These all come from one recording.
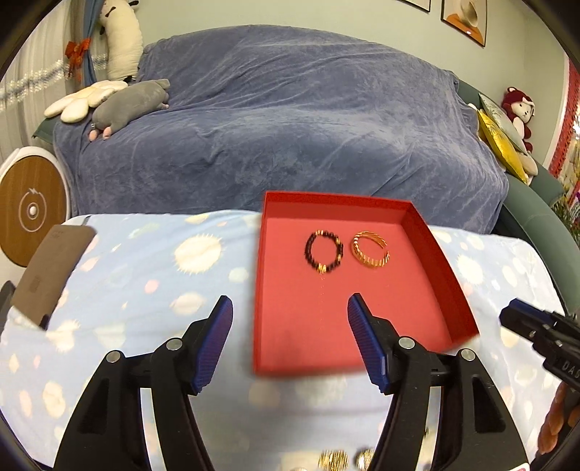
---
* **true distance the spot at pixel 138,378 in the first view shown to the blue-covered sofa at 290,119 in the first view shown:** 0.83 m
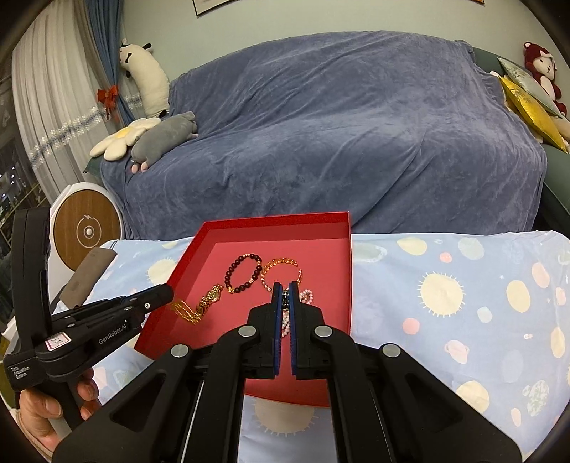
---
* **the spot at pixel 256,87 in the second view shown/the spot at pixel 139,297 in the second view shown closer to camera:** the spot at pixel 139,297 in the second view shown
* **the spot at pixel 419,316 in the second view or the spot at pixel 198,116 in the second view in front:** the spot at pixel 419,316 in the second view
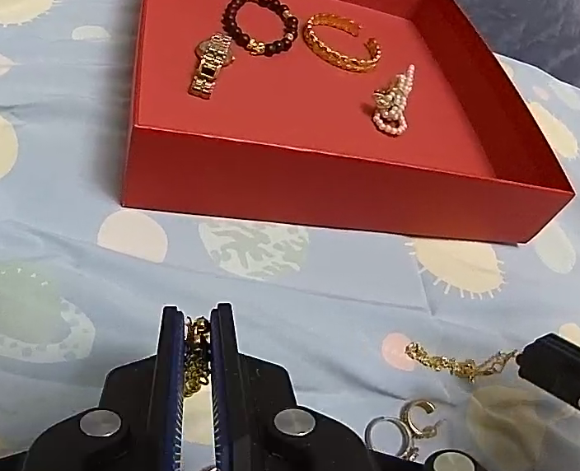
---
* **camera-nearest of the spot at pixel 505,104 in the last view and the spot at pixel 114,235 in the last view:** the spot at pixel 114,235 in the last view
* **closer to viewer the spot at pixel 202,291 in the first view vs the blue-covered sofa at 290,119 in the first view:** the spot at pixel 202,291 in the first view
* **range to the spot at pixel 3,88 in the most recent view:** 0.22 m
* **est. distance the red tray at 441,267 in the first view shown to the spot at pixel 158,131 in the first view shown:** 0.91 m
